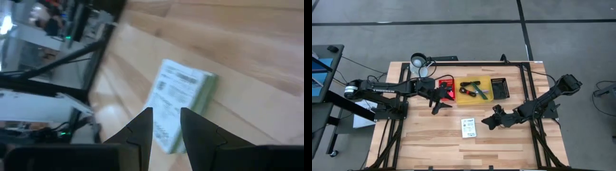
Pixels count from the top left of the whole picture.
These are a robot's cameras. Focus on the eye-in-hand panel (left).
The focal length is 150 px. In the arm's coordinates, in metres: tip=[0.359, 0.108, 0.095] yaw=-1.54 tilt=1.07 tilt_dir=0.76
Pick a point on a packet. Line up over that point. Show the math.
Packet: at (183, 101)
Where the gripper would land: (236, 124)
Gap right in the image ~ -0.047 m
Gap up in the image ~ 0.030 m
Image right, in the arm's axes = (cos(yaw), sin(yaw)) = (cos(-1.54), sin(-1.54)) = (0.031, -1.000)
Image up, in the arm's axes = (-sin(yaw), cos(yaw)) = (1.000, 0.031)
Move = gap right * image right + gap up * image up = -0.047 * (0.031, -1.000) + 0.030 * (1.000, 0.031) = (0.029, 0.048) m
Goal = tip + move = (0.359, 0.108) + (0.029, 0.048) = (0.388, 0.156) m
Length of the move = sqrt(0.029**2 + 0.048**2) = 0.056 m
Lined up before moving (within 0.02 m)? 0.056 >= 0.02, so no
